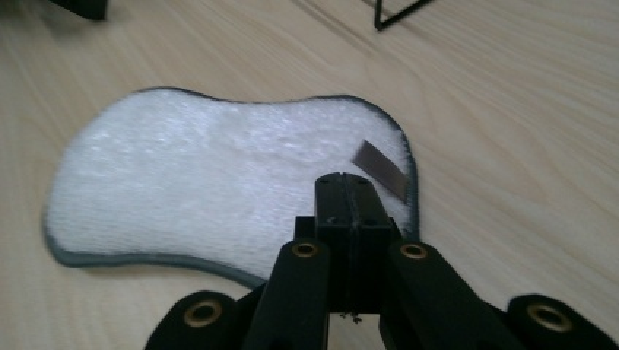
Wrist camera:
Range to the spot at [104, 325]?
Answer:
0.126 m from the camera.
Range to the spot at [610, 124]?
Answer:
0.151 m from the camera.
Range to the spot at [481, 304]?
Answer:
0.053 m from the camera.
Range to the spot at [210, 89]?
Answer:
0.187 m from the camera.
